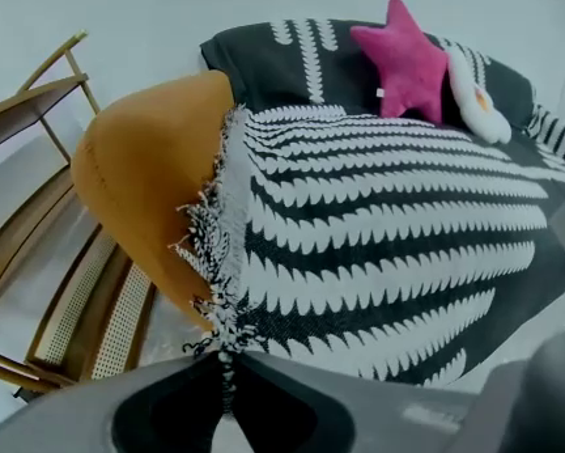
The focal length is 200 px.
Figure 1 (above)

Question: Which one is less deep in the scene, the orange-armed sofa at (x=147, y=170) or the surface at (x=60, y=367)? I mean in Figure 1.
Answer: the orange-armed sofa at (x=147, y=170)

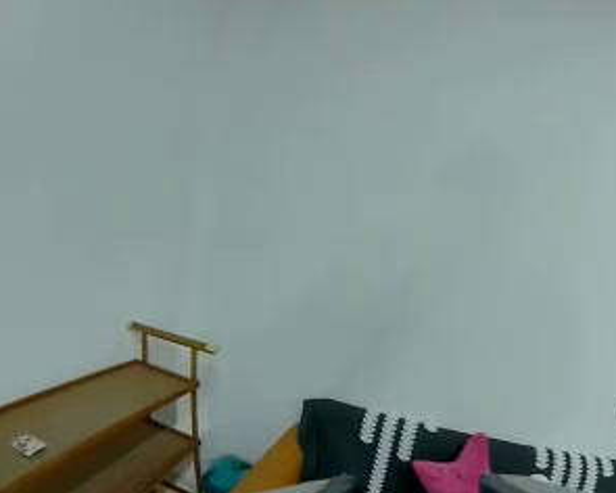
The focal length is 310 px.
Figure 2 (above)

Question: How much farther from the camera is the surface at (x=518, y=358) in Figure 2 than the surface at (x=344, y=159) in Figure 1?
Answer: 44.7 cm

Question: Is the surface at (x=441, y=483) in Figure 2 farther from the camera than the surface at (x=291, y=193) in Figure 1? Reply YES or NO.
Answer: YES

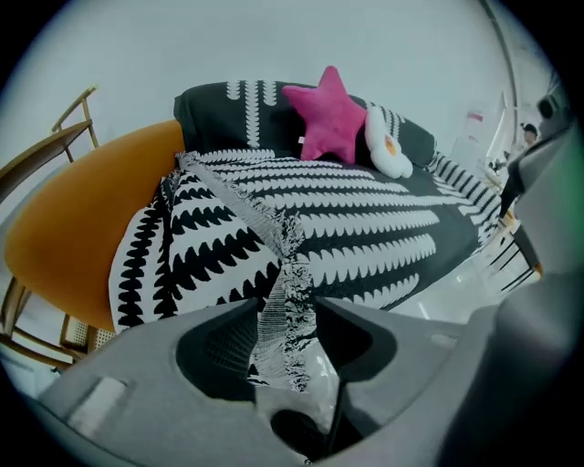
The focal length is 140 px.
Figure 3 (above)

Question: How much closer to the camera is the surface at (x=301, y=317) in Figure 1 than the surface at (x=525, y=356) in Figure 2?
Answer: 59.4 cm

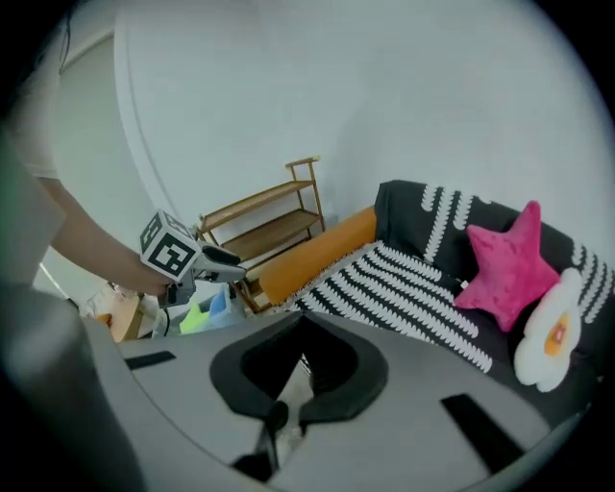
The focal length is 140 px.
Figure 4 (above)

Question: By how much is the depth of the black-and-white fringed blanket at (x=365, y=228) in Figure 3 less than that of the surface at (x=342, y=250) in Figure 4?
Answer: 33.6 cm

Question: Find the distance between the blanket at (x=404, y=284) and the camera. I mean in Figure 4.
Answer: around 46.5 cm

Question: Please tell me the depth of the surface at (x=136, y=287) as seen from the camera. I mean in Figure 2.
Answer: around 118.1 cm

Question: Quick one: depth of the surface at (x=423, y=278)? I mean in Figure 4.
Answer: around 46.6 cm

